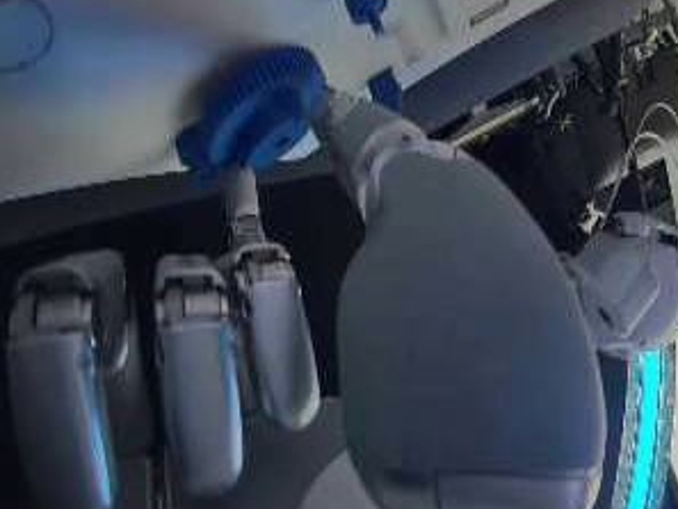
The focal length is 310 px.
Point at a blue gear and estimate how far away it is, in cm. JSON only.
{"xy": [265, 106], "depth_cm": 12.1}
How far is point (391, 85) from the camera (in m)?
0.185
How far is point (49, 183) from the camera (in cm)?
10.8
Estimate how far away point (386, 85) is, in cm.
18.6
